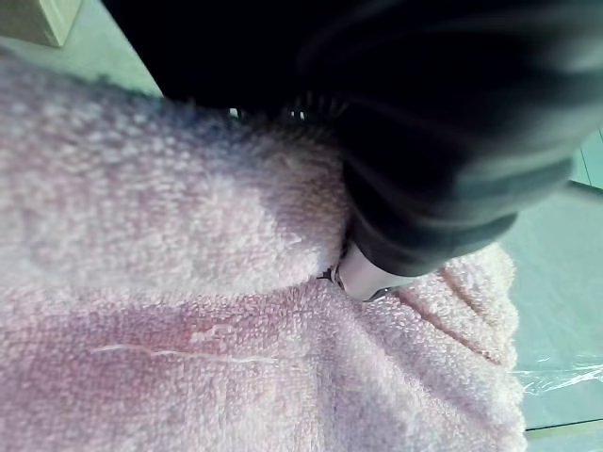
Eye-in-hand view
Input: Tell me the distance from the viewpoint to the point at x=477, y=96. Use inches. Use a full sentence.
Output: Seen from the camera, the point at x=477, y=96 lies at a depth of 1.7 inches.
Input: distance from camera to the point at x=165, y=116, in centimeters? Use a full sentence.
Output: Looking through the camera, the point at x=165, y=116 is about 7.6 centimeters away.
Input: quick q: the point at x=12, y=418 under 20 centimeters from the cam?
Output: Yes
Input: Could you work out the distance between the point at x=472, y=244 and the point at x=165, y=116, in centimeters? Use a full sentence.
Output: Taking depth into account, the point at x=472, y=244 and the point at x=165, y=116 are 8.6 centimeters apart.
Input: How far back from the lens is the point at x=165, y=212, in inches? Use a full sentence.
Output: From the viewpoint of this photo, the point at x=165, y=212 is 3.5 inches away.
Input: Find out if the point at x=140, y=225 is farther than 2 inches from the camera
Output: Yes
